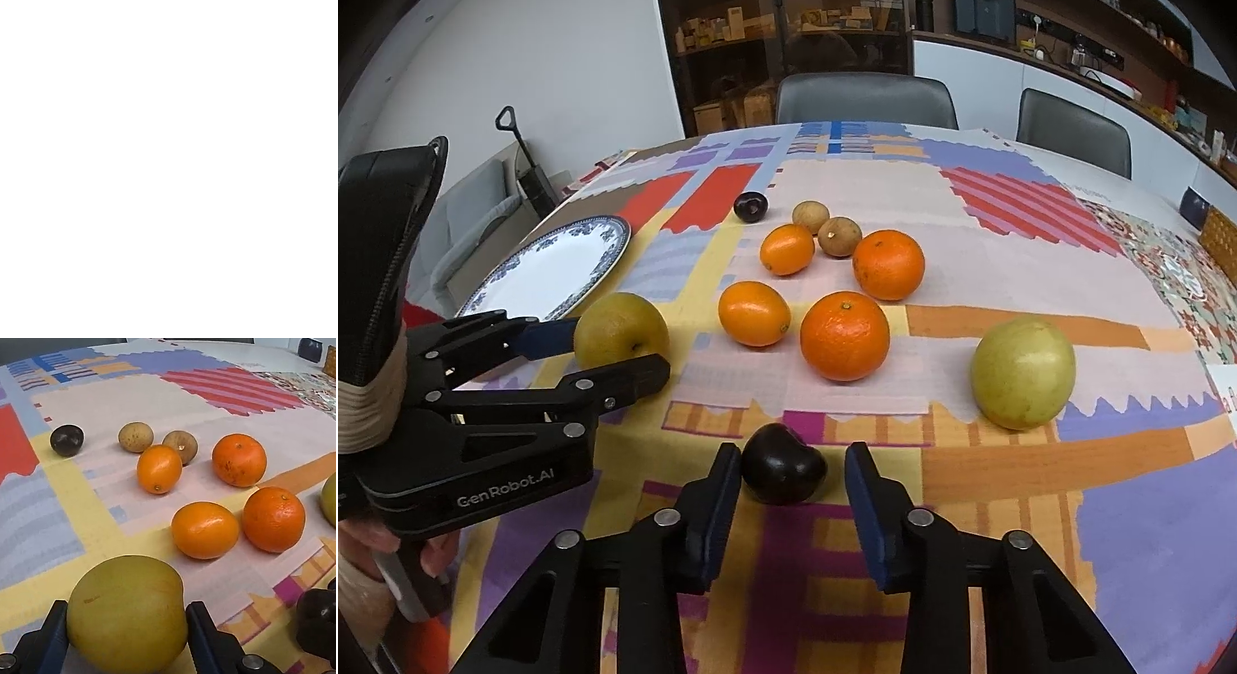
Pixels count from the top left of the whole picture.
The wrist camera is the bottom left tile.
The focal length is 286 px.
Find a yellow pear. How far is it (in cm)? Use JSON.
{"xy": [127, 615], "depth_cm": 9.1}
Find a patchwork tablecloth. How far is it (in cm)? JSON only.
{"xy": [20, 517], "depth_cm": 18.0}
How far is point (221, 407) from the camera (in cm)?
30.5
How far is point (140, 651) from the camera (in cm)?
9.1
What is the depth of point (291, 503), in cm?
14.4
